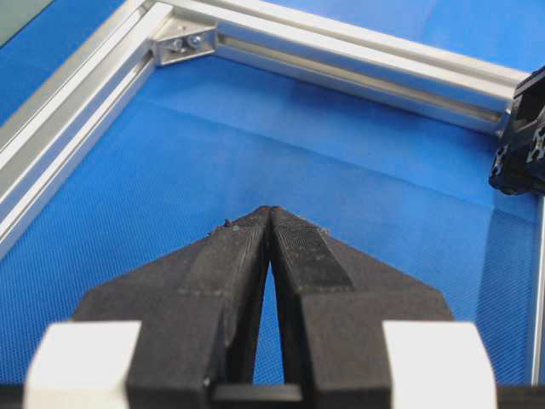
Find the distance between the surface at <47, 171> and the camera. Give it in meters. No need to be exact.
~0.27 m
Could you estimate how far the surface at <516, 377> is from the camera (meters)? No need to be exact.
~0.23 m
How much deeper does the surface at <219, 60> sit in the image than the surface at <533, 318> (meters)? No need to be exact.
~0.11 m
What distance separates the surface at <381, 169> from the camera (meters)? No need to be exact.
~0.31 m
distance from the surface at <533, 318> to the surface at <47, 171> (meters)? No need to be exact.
~0.24 m
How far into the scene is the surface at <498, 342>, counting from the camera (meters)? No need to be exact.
~0.24 m
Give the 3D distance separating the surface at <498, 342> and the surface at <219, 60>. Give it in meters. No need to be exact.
~0.24 m
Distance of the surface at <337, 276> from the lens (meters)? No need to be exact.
~0.09 m
